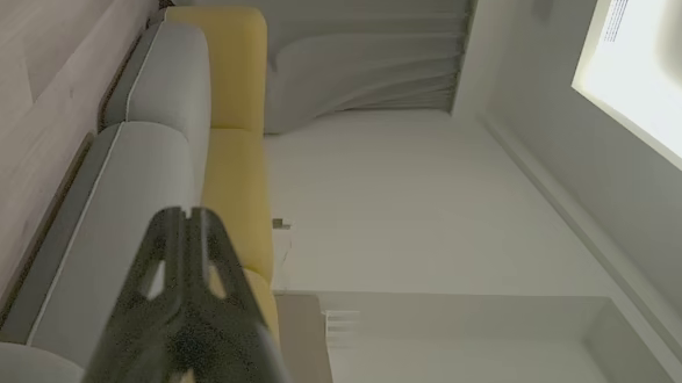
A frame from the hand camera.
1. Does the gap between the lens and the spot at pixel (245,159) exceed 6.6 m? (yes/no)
no
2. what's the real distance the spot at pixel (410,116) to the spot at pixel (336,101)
0.60 m
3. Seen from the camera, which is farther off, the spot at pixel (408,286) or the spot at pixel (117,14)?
the spot at pixel (408,286)
